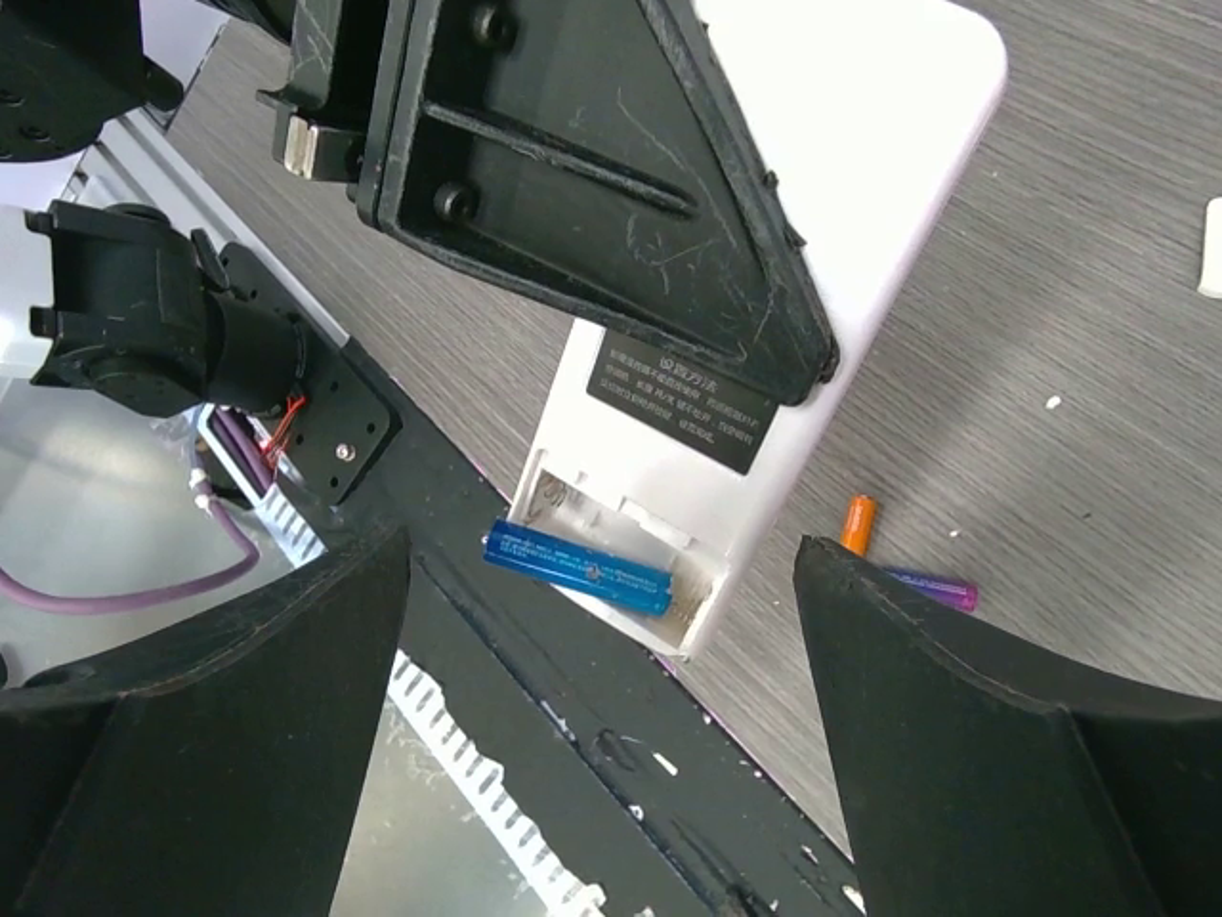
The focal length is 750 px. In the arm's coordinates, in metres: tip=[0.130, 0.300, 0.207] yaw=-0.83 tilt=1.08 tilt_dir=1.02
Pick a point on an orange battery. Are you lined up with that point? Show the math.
Orange battery: pixel (863, 514)
Spot straight below the gripper: (635, 549)
Error right in the picture ≈ 0.023 m
Error up in the picture ≈ 0.016 m
Picture right, in the arm's axes = (cos(yaw), sin(yaw)) = (cos(-0.83), sin(-0.83)) = (0.675, -0.738)
Picture up, in the arm's axes = (-sin(yaw), cos(yaw)) = (0.738, 0.675)
Move = error right × picture right + error up × picture up = 0.023 × (0.675, -0.738) + 0.016 × (0.738, 0.675) = (0.027, -0.006) m
New position = tip + move = (0.130, 0.300) + (0.027, -0.006) = (0.157, 0.294) m
Distance to move = √(0.027² + (-0.006)²) = 0.028 m
Lined up (within 0.02 m)? 0.028 ≥ 0.02, so no
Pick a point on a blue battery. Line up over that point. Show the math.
Blue battery: pixel (558, 562)
Spot straight below the gripper: (635, 549)
Error right in the picture ≈ -0.015 m
Error up in the picture ≈ -0.003 m
Picture right, in the arm's axes = (cos(yaw), sin(yaw)) = (cos(-0.83), sin(-0.83)) = (0.675, -0.738)
Picture up, in the arm's axes = (-sin(yaw), cos(yaw)) = (0.738, 0.675)
Move = error right × picture right + error up × picture up = -0.015 × (0.675, -0.738) + (-0.003) × (0.738, 0.675) = (-0.012, 0.009) m
New position = tip + move = (0.130, 0.300) + (-0.012, 0.009) = (0.118, 0.309) m
Distance to move = √((-0.012)² + 0.009²) = 0.015 m
Lined up before moving (within 0.02 m)? 0.015 < 0.02, so yes
